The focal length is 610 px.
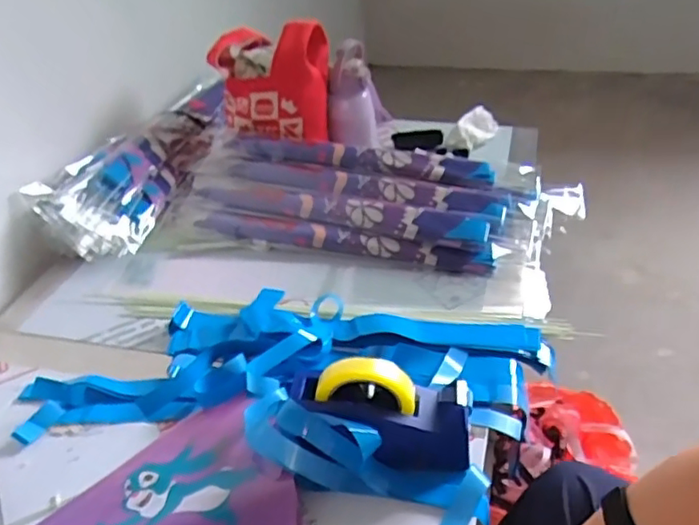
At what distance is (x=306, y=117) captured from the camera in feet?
4.011

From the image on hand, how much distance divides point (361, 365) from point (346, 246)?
1.321 feet

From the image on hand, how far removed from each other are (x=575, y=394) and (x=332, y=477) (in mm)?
631

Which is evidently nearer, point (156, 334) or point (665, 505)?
point (665, 505)

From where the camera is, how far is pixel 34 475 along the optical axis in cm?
74.4

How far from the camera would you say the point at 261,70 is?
1.240 meters

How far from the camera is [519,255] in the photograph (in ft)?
3.230

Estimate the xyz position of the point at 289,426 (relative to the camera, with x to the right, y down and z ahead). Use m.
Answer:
(-0.065, 0.180, 0.663)

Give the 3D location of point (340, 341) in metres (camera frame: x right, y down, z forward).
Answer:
(-0.012, 0.110, 0.844)

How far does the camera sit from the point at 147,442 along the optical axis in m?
0.765

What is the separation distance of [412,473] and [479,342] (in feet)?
0.750

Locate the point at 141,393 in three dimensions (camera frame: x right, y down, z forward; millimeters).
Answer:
(-276, 176, 825)

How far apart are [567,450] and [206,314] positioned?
0.702 metres

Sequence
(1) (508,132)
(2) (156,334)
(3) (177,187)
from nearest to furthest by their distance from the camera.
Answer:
(2) (156,334)
(3) (177,187)
(1) (508,132)

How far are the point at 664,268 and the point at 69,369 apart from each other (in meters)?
1.478

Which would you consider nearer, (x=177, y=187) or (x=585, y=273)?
(x=177, y=187)

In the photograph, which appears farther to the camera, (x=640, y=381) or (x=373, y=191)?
(x=640, y=381)

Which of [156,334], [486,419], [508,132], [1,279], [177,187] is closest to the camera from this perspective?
[486,419]

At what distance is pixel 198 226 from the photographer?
1107 mm

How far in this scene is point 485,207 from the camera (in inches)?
40.16

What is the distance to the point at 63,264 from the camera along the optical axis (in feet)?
3.552

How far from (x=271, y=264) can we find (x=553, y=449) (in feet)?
2.072

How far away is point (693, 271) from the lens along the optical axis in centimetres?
162.1
